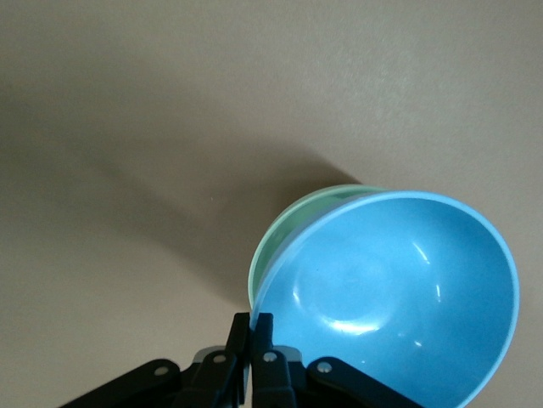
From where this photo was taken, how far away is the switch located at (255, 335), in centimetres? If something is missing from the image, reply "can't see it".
can't see it

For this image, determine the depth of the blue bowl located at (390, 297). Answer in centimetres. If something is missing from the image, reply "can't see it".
Seen from the camera, the blue bowl located at (390, 297) lies at a depth of 18.5 cm.

